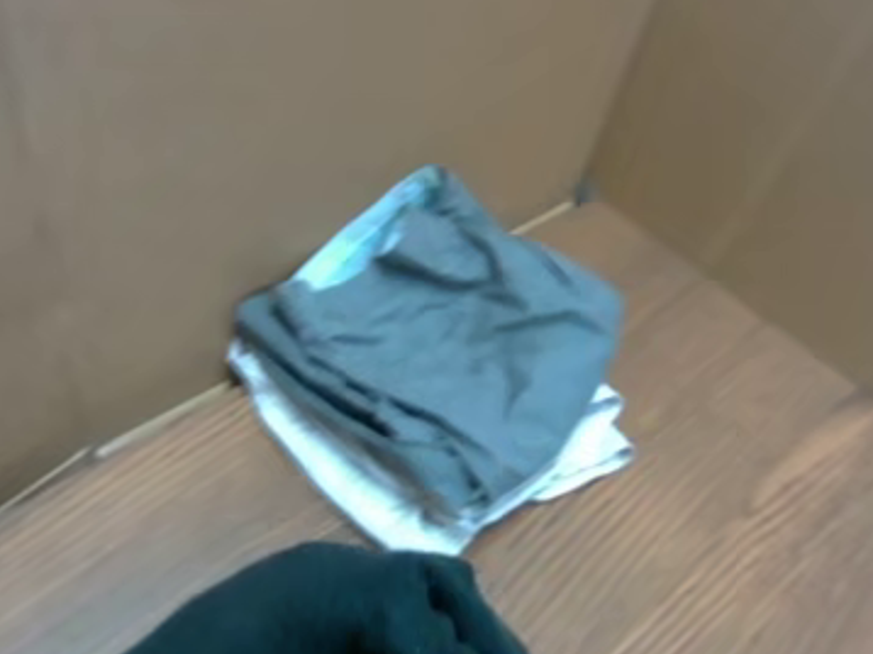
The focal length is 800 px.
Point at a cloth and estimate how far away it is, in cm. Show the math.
Position in the image: (437, 342)
Edge pixels: (340, 259), (569, 433)
Span in the image = √((569 − 340)² + (433 − 259)²) = 288 px
Real span ≈ 25.0 cm
Distance from the camera = focal length × real span ÷ span in the image = 800 × 25.0 ÷ 288 = 69.4 cm
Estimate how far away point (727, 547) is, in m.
0.697
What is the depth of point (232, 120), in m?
0.524
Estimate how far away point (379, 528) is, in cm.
61.5
